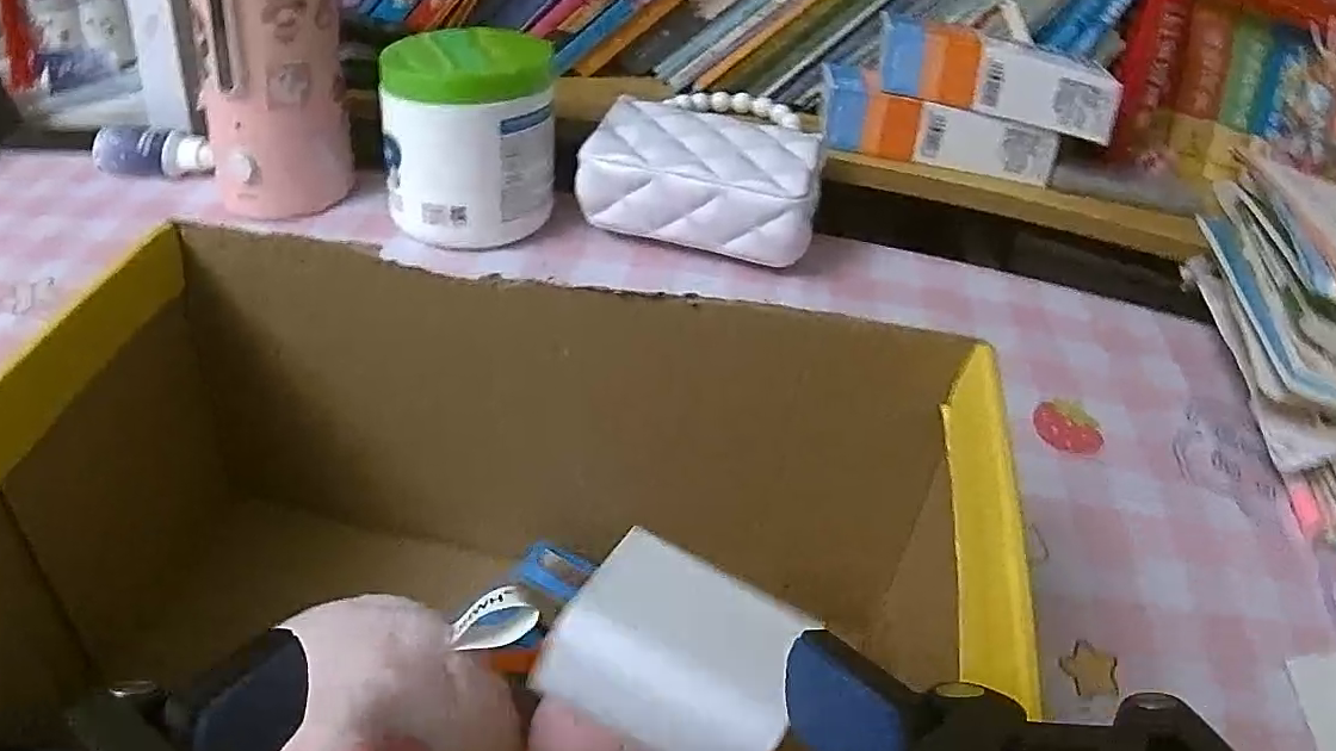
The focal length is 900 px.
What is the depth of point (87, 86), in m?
0.702
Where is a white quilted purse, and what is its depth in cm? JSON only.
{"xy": [700, 177], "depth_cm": 42.7}
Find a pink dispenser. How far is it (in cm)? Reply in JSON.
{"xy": [271, 81], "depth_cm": 44.8}
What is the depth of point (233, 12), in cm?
41.7
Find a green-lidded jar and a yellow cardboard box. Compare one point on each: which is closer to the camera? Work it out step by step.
Green-lidded jar: pixel (470, 141), depth ≈ 42.4 cm
Yellow cardboard box: pixel (981, 475), depth ≈ 18.0 cm
Comparison: 18.0 < 42.4
Closer: yellow cardboard box
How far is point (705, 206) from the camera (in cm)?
43.3
